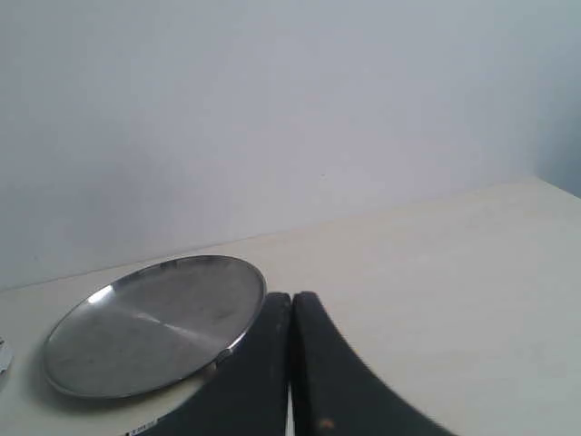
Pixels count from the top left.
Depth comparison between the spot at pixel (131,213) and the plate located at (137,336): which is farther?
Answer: That's the spot at pixel (131,213).
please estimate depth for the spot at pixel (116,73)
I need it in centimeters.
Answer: The depth is 59.6cm.
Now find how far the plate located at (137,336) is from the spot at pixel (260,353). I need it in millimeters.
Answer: Best guess: 484mm.
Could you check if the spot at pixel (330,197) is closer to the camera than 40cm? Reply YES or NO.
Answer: NO
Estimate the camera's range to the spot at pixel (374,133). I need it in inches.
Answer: Depth: 26.2in.
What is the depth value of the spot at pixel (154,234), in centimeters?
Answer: Its depth is about 70.2cm.
